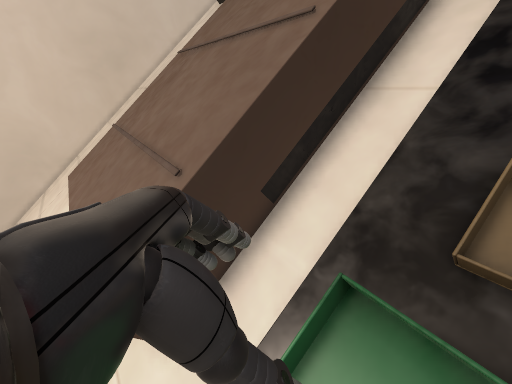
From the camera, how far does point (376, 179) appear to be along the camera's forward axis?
314mm

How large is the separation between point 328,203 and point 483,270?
0.177 metres

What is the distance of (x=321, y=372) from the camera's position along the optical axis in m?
0.189

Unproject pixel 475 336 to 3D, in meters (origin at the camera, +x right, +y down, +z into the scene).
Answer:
(0.161, 0.106, 0.193)

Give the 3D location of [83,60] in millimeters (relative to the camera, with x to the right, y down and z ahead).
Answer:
(-1051, -801, 1606)

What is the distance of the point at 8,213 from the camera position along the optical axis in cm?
162.7

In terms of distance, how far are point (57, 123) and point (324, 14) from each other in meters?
1.845

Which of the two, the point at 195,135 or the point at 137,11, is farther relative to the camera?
the point at 137,11

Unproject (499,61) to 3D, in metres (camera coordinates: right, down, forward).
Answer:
(0.282, -0.151, 0.306)

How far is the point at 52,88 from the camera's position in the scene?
1565 millimetres

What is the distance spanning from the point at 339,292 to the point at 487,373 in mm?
89

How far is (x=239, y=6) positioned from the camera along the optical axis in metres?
0.686

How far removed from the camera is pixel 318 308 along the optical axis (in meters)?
0.193

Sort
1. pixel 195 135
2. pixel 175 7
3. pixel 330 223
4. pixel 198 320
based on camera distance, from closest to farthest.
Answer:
pixel 198 320, pixel 330 223, pixel 195 135, pixel 175 7

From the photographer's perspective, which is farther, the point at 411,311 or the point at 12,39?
the point at 12,39

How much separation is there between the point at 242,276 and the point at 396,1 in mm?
488

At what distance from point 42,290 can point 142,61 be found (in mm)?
2084

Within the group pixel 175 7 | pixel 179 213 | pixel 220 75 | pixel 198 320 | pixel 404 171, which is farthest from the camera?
pixel 175 7

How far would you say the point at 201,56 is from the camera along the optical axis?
625 mm

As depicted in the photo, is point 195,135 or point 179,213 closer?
point 179,213

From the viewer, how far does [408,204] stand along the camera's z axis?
27.5 centimetres

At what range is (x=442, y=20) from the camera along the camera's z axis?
419 mm

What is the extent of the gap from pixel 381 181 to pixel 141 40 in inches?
77.21
